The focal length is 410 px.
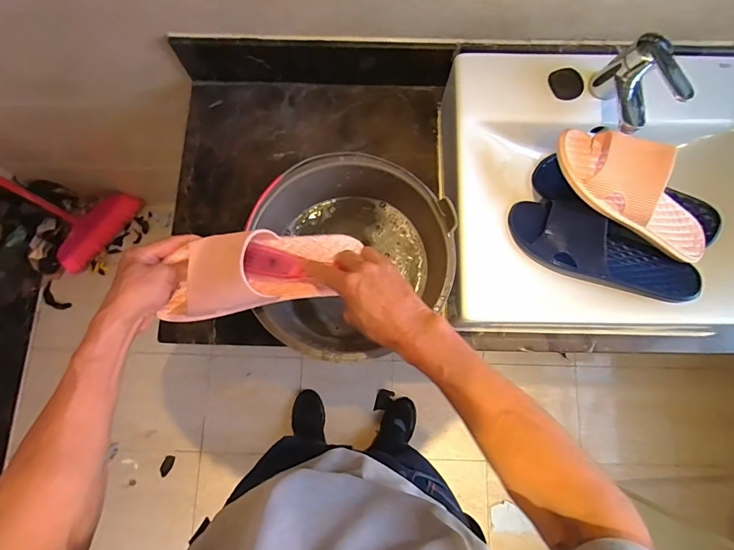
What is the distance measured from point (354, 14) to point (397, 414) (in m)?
1.093

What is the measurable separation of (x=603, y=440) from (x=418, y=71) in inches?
55.91

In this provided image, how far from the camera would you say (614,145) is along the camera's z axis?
0.523 meters

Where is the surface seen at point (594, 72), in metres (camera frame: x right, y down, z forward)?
(0.335, -0.299, 0.601)

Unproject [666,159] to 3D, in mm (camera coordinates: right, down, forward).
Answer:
(368, -142, 501)

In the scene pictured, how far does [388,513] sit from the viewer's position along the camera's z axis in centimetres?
36.5

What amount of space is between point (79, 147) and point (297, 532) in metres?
1.480

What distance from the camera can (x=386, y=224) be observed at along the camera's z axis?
0.636 metres

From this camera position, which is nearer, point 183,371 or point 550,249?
point 550,249

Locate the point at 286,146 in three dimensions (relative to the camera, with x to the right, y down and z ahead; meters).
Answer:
(-0.151, -0.240, 0.762)

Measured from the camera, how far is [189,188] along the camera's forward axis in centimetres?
75.6

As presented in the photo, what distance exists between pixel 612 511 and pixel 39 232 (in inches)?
70.42

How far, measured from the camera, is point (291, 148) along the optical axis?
2.496ft

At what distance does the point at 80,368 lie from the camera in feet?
1.290

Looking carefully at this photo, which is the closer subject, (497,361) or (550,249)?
(550,249)

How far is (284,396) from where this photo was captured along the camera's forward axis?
53.51 inches

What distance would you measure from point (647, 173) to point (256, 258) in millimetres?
501

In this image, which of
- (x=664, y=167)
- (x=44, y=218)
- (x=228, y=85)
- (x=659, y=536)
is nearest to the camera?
(x=664, y=167)

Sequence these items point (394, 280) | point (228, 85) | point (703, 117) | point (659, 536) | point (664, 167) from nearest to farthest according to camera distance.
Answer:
point (394, 280) < point (664, 167) < point (703, 117) < point (228, 85) < point (659, 536)

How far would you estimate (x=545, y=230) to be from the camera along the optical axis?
595 millimetres

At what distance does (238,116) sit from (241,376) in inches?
35.59

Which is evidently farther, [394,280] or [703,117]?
[703,117]

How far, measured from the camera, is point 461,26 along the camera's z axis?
25.34 inches
